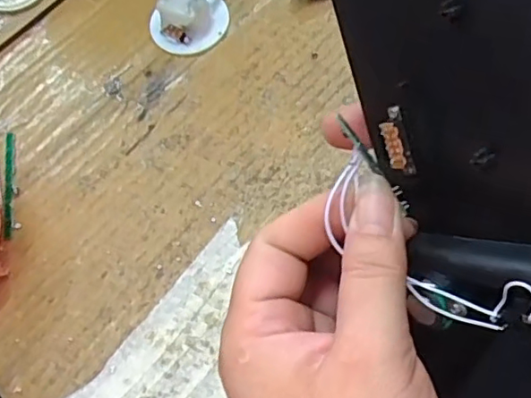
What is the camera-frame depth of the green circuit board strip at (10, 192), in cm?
28.5
